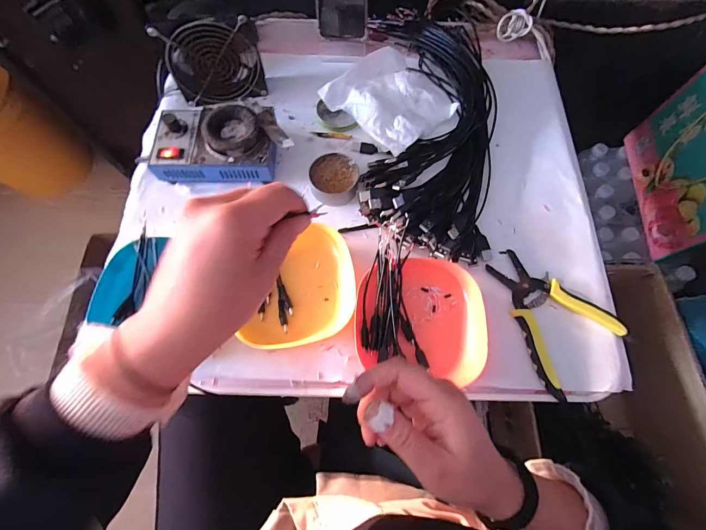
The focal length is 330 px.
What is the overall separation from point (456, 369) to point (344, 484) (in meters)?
0.178

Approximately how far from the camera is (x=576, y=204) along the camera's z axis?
43.3cm

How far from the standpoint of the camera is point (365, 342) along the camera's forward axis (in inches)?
14.23

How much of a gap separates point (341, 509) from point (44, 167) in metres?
1.259

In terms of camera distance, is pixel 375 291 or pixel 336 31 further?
pixel 336 31

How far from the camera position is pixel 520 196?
44.3cm

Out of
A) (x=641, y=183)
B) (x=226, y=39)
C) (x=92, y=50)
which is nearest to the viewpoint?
(x=226, y=39)

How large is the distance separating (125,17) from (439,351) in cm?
77.6

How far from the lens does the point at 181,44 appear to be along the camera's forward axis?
410 millimetres

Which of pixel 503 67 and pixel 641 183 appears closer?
pixel 503 67

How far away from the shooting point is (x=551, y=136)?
1.547 ft

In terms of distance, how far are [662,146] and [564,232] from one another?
50.2cm

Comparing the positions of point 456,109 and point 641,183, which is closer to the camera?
point 456,109

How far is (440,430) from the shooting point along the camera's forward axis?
22.4 cm

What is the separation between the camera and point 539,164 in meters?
0.460

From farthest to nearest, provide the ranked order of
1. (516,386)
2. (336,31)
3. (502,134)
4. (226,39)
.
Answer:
(336,31) > (502,134) > (226,39) > (516,386)

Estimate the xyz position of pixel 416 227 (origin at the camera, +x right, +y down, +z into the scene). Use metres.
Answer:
(0.075, -0.044, 0.393)

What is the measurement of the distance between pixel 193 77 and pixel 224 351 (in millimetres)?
368

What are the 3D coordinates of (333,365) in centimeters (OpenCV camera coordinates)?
(-2.2, 11.0, 36.6)

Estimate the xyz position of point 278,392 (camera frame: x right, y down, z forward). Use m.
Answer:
(-0.080, 0.137, 0.358)

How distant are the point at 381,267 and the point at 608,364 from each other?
0.271 meters

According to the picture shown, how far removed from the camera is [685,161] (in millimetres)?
646

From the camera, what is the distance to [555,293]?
38.6cm
